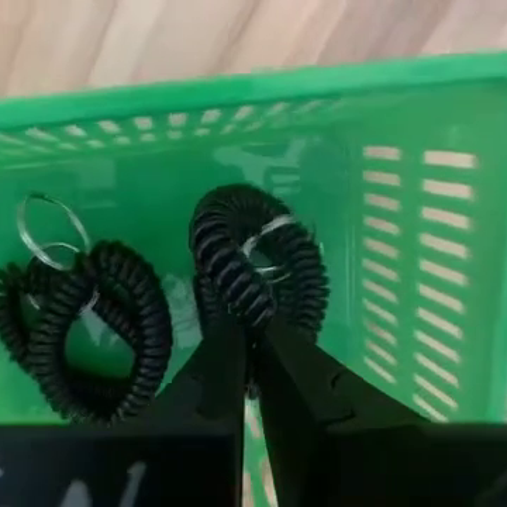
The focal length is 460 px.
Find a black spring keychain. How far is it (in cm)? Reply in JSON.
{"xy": [110, 286], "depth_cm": 12.9}
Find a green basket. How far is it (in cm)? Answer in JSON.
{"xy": [389, 145], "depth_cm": 12.0}
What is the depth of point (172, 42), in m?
0.13
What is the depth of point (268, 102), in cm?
7.8
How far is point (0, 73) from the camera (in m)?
0.12
